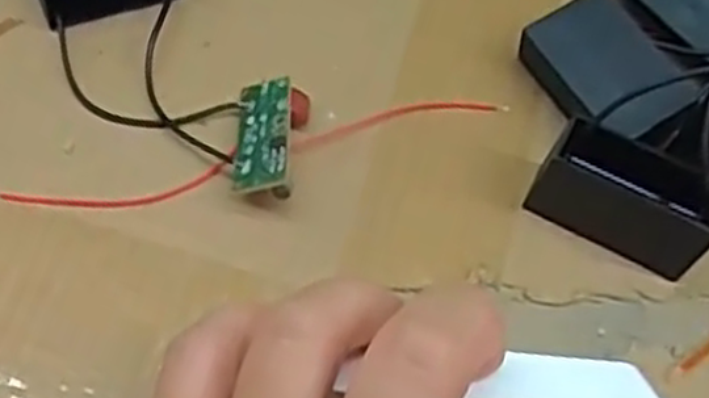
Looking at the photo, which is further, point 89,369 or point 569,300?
point 569,300

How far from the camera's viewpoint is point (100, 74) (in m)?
0.291

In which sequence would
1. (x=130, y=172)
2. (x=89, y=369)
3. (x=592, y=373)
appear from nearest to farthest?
(x=592, y=373) < (x=89, y=369) < (x=130, y=172)

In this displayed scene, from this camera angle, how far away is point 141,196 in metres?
0.274

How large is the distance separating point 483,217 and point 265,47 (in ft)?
0.282

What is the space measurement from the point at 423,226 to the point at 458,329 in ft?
0.363

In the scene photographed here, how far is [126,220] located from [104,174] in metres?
0.017

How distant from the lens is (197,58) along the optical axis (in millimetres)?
298

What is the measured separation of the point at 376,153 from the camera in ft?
0.963

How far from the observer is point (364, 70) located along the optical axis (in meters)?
0.307

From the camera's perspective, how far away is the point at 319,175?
0.286 meters

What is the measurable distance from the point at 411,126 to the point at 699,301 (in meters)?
0.096

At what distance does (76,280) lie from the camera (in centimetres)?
25.8

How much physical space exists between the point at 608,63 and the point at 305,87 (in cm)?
9.0

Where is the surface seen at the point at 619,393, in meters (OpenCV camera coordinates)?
(0.056, 0.042, 0.212)

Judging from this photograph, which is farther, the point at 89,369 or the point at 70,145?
the point at 70,145

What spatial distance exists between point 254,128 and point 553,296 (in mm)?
98

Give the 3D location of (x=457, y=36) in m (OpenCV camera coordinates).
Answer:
(0.033, -0.053, 0.320)

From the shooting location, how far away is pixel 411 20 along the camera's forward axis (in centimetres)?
32.1

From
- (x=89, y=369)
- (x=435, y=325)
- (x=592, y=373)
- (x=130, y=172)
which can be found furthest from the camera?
(x=130, y=172)

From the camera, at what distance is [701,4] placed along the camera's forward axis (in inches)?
12.19

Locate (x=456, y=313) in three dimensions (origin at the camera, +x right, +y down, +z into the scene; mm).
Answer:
(18, 21, 178)
